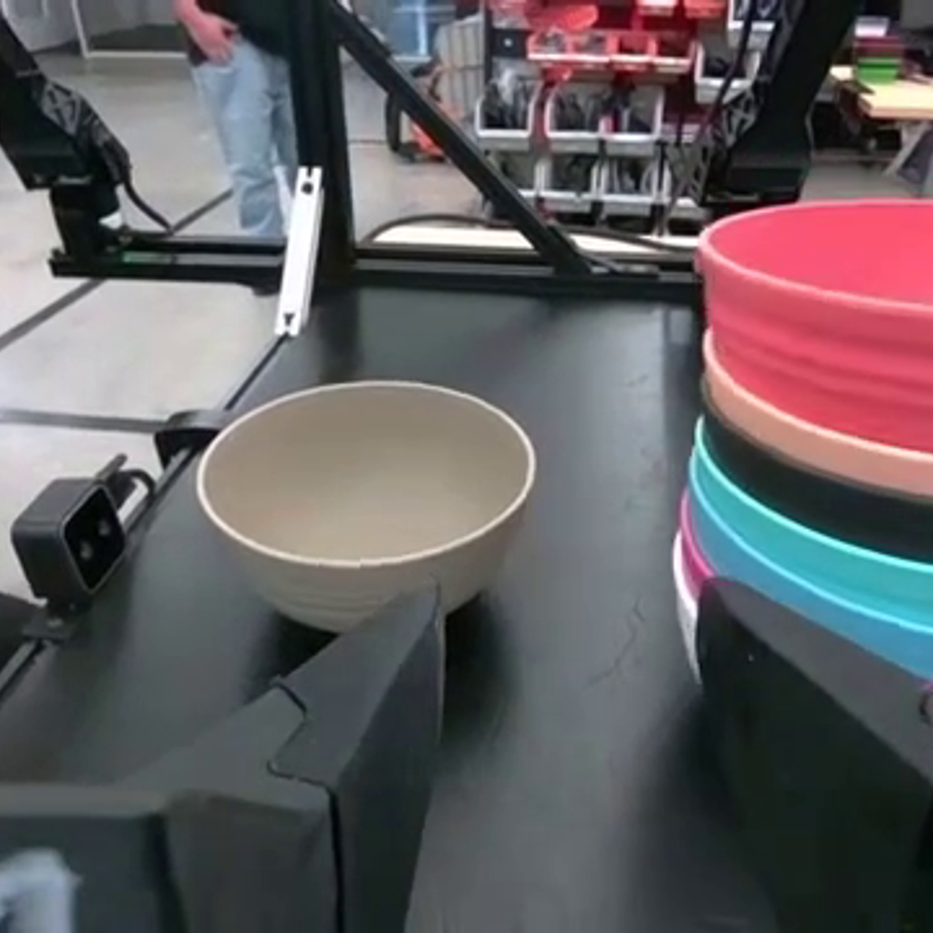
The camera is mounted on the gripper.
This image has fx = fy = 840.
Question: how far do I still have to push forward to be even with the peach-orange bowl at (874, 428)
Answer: 10.8 cm.

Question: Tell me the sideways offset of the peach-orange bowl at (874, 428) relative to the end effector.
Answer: Right by 8.8 cm.

